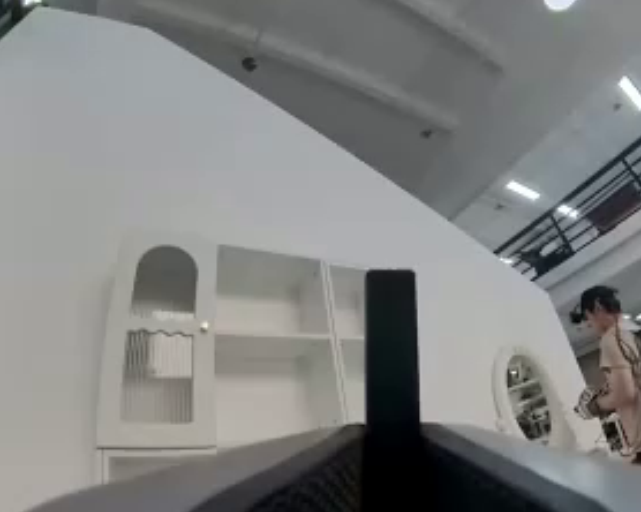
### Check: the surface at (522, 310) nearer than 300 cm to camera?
Yes.

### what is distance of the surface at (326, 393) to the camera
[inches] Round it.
46 in.

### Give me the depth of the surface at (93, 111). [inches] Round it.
It's roughly 63 in from the lens.

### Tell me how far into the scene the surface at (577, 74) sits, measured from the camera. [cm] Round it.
About 342 cm.

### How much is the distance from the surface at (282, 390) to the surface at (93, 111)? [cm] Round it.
I get 161 cm.

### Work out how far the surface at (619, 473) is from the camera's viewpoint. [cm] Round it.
About 5 cm.

